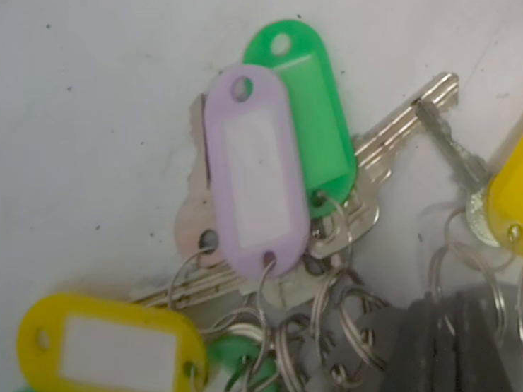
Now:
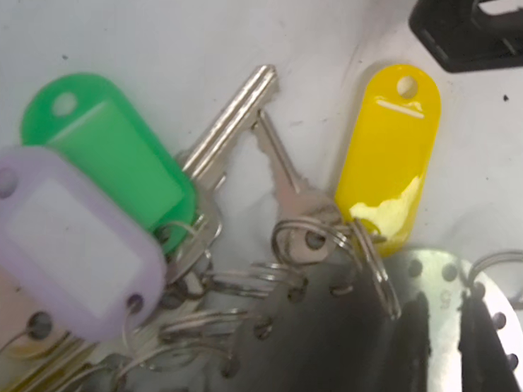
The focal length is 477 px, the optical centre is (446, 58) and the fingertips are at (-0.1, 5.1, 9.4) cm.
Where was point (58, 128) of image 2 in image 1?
[272, 64]
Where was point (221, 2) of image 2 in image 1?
out of view
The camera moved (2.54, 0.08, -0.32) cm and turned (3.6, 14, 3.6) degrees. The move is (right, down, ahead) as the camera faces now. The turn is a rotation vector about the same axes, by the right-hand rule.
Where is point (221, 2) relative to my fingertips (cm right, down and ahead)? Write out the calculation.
Match in image 1: out of view, so can't triangulate
Depth by eye ≈ 13.2 cm
Right of the camera = (x − centre x) × depth / focal length = (221 − 446) × 13.2 / 477 = -6.2 cm
Down from the camera = (y − centre y) × depth / focal length = (2 − 58) × 13.2 / 477 = -1.5 cm
Offset = (right, down, depth) − fingertips = (-6.2, -1.5, 13.2) − (-0.1, 5.1, 9.4) = (-6.1, -6.6, 3.8) cm
Is that point where the fingertips would close? no
